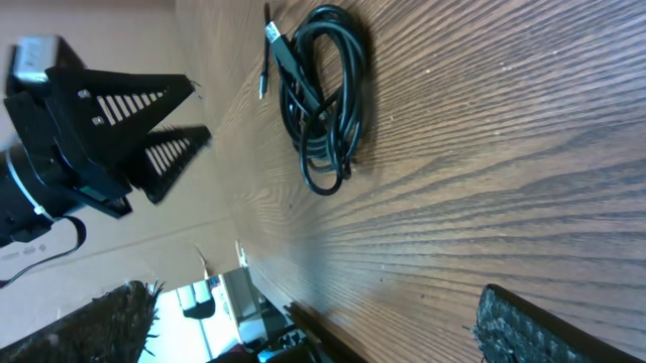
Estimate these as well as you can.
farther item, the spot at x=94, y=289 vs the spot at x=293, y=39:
spot at x=94, y=289
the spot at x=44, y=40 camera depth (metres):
0.243
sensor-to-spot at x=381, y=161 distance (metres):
0.236
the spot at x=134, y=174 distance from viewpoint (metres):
0.278
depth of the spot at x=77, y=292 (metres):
0.804
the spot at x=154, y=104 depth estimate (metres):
0.212
